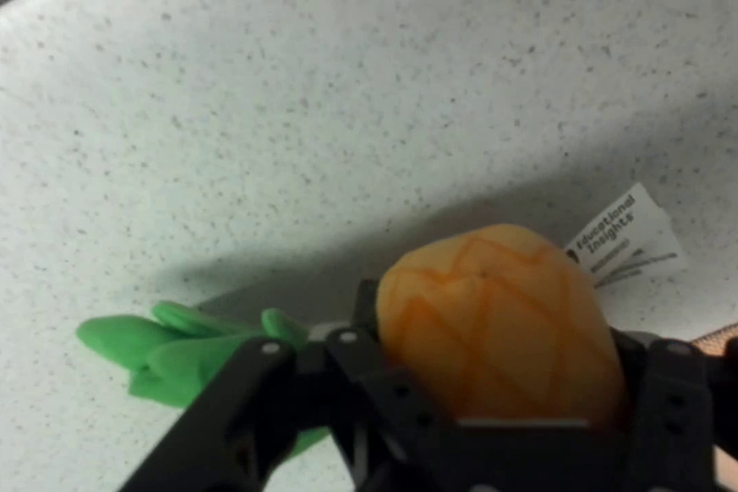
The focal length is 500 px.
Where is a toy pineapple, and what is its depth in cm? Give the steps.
Position in the image: (502, 294)
Opposite edges: (376, 315), (608, 328)
Span in the image = √((608 − 376)² + (328 − 315)²) = 232 px
True span ≈ 5.9 cm
Distance = focal length × true span ÷ span in the image = 500 × 5.9 ÷ 232 = 12.7 cm
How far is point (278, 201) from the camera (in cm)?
17.1
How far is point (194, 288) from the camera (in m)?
0.190
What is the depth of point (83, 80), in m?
0.146
